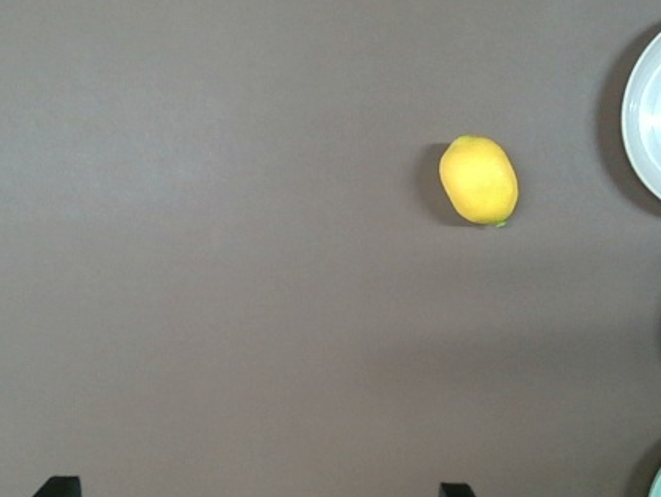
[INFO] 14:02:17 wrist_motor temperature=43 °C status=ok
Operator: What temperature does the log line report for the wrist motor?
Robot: The log reports a wrist motor temperature of 43 °C.
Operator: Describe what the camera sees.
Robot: A yellow lemon lies on a plain grey-brown surface, with part of a white dish cut off at the right edge. A sliver of a pale green item shows in the bottom right corner. Two dark gripper tips poke in along the bottom edge, and most of the surface is empty.
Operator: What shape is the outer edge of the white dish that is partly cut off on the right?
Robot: Curved, like part of a circle.
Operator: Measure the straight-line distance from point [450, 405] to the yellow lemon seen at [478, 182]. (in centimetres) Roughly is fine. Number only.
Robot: 24
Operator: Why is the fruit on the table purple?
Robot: The fruit isn't purple; it's yellow.
